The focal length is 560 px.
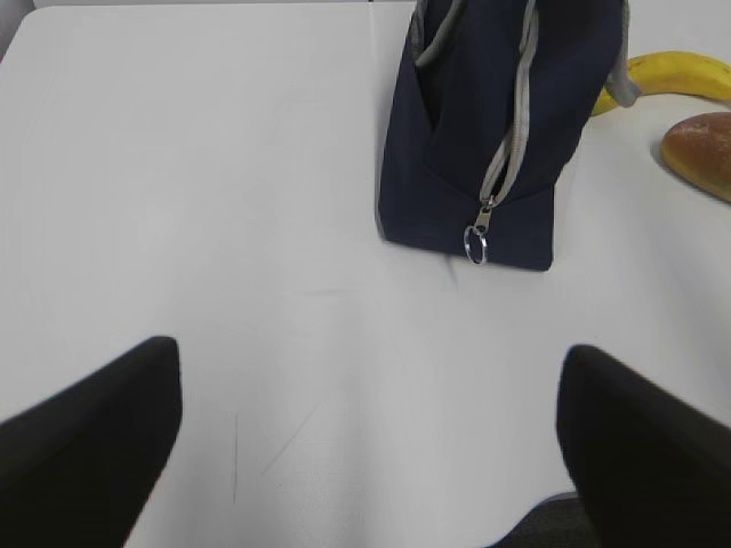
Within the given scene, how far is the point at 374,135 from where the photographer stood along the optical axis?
1.815 ft

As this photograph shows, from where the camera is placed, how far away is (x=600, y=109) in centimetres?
55.4

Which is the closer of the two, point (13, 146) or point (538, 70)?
point (538, 70)

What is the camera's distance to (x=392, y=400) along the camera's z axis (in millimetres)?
385

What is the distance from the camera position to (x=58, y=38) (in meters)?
0.634

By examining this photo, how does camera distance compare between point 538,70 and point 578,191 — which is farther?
point 578,191

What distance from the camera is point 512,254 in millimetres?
428

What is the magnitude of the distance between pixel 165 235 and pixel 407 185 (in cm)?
20.5

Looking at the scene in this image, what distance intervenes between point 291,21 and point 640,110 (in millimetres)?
401

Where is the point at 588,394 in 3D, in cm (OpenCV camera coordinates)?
(4.2, 2.6, 10.6)

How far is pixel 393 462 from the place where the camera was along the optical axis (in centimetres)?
35.9

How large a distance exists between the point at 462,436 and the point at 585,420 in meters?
0.279

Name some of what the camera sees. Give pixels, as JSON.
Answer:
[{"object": "zipper pull ring", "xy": [476, 242]}]

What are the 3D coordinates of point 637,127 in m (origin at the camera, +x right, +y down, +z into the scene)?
(0.270, -0.127, 0.562)

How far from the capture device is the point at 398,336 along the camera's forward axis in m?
0.417

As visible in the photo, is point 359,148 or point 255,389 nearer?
point 255,389

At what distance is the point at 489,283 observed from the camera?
17.62 inches

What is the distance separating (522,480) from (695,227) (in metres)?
0.279
